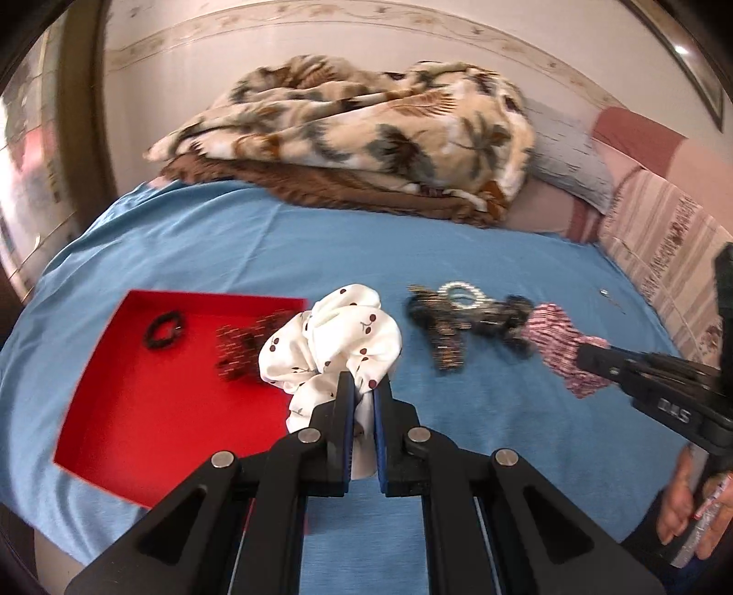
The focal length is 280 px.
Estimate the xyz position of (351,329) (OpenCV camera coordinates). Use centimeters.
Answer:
(-0.5, 1.0, 11.8)

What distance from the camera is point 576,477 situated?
195 mm

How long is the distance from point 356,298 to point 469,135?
1.745 ft

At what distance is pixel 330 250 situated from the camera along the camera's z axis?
43.9cm

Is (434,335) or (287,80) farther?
(287,80)

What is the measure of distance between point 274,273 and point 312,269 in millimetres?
54

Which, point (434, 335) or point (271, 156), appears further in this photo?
point (271, 156)

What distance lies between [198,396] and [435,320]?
0.831ft

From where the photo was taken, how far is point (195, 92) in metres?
0.606

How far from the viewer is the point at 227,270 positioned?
36.8 cm

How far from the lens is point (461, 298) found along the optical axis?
0.395 m

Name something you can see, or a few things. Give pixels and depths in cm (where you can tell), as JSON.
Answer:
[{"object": "white scrunchie", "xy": [330, 339], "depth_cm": 11.9}, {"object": "patterned blanket", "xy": [367, 133], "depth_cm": 46.7}, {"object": "red tray", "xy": [138, 412], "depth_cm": 19.0}, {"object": "black band", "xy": [164, 331]}]

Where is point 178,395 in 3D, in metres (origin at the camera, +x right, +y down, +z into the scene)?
(-0.178, 0.085, 0.217)

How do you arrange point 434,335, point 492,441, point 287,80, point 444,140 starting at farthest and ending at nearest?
point 287,80
point 444,140
point 434,335
point 492,441

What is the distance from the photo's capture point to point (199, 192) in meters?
0.487

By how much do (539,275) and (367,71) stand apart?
2.323 ft

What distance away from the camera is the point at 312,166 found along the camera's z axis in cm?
51.2

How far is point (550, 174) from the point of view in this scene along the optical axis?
0.534 m
